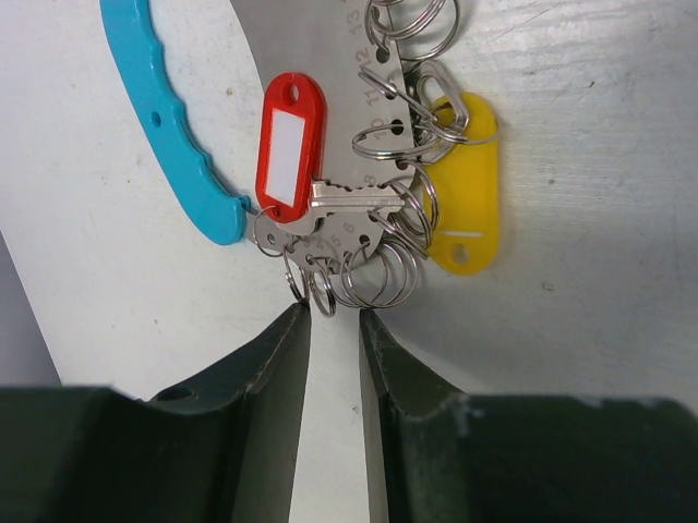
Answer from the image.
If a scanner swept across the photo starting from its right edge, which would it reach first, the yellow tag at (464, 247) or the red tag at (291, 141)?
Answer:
the yellow tag
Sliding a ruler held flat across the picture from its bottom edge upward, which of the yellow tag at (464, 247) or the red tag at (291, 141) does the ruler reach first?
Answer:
the yellow tag
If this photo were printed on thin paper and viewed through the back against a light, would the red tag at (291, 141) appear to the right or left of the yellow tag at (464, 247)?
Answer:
right
